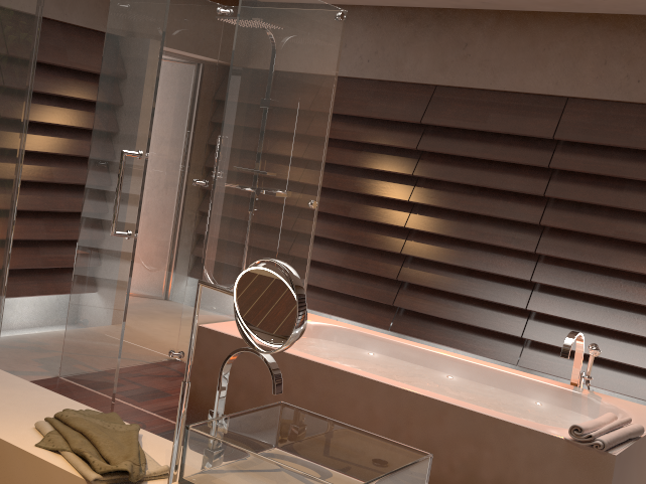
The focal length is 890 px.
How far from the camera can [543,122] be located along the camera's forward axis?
19.3 feet

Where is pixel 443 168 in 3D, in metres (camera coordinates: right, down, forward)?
(0.85, -0.52, 6.28)

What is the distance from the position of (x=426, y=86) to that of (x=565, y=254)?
1620 mm

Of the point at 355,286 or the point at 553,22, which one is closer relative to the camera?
the point at 553,22

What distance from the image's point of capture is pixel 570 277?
579 cm

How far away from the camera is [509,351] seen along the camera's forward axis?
602 centimetres

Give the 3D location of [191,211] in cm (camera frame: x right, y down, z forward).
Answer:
(-80, -19, 547)

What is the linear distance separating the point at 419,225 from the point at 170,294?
74.9 inches

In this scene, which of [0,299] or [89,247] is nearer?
[0,299]

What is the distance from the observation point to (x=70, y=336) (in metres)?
4.74

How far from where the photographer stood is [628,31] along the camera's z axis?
5599mm

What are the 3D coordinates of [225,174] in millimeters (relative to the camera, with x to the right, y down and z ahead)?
(-472, -326, 4298)

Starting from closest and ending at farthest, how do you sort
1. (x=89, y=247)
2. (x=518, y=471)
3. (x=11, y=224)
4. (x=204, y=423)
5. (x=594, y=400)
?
1. (x=204, y=423)
2. (x=11, y=224)
3. (x=518, y=471)
4. (x=594, y=400)
5. (x=89, y=247)

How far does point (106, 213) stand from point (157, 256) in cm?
93

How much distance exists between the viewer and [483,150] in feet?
20.0

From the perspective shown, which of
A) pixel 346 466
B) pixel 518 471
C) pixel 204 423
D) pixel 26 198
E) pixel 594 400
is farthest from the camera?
pixel 26 198

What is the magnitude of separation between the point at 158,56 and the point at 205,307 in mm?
1226

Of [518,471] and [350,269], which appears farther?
[350,269]

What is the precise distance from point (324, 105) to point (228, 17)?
72cm

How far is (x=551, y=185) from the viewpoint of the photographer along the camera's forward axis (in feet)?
19.2

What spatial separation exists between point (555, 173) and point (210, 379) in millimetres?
2842

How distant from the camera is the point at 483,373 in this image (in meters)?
4.36

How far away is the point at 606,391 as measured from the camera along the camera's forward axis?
5812mm
